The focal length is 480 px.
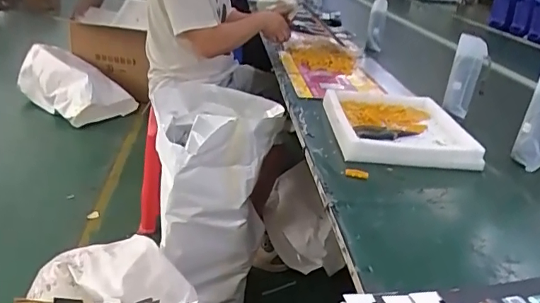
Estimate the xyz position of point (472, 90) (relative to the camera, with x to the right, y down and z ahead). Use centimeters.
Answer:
(58.6, -17.5, 138.0)

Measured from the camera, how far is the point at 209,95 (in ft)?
5.330

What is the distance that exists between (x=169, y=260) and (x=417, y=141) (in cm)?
77.0

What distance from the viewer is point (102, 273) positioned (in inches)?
53.47

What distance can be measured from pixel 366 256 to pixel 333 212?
9.1 centimetres

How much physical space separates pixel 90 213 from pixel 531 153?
1.791m

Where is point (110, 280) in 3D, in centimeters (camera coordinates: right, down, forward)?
(-43.9, 35.5, 131.3)

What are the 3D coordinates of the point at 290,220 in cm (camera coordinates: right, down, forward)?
(7.8, 26.4, 182.4)

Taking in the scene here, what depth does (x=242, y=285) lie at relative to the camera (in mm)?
1472

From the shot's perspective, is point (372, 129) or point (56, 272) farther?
point (56, 272)

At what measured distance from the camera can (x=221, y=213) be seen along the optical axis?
1.350 metres

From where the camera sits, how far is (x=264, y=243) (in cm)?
186.4

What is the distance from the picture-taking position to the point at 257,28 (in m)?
2.078

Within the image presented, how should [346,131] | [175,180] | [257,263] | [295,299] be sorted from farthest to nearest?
[257,263]
[295,299]
[175,180]
[346,131]

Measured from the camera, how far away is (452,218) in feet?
2.820

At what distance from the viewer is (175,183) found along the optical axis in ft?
4.260

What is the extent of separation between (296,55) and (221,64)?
0.322 metres

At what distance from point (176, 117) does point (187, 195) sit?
0.350m

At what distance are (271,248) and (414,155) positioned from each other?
99.1 centimetres

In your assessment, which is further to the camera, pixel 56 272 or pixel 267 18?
pixel 267 18

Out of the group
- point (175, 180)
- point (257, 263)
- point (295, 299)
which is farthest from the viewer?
point (257, 263)

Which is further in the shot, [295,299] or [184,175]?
[295,299]

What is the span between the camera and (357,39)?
7.510 ft
